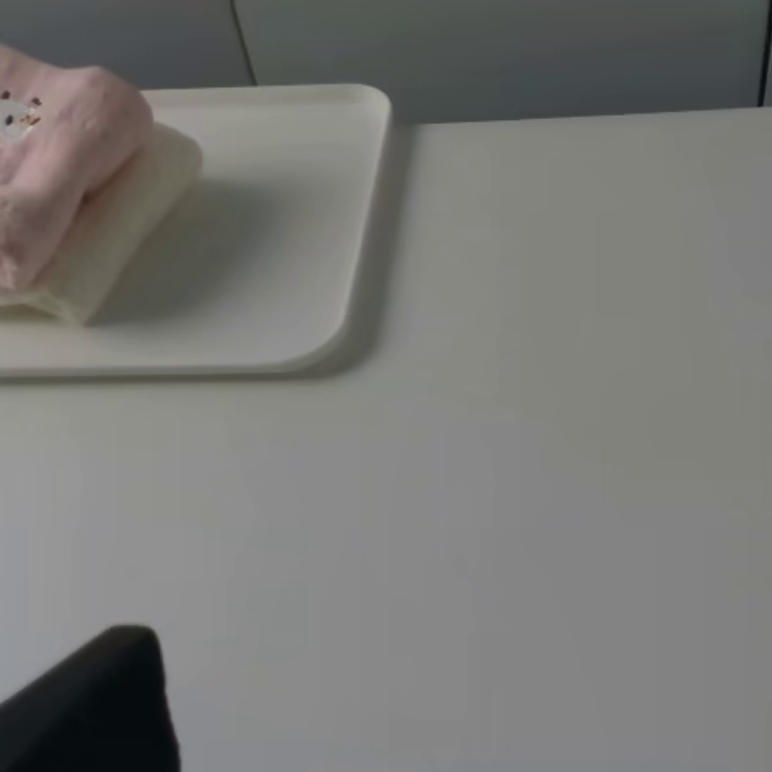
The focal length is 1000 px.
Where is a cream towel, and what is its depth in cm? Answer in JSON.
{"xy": [132, 205], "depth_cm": 53.7}
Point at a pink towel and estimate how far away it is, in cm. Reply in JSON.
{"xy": [42, 165], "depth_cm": 48.7}
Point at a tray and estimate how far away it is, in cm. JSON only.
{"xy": [291, 231], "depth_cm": 56.9}
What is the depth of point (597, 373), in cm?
48.7
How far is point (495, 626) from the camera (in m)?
0.405
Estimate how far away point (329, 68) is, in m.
0.710
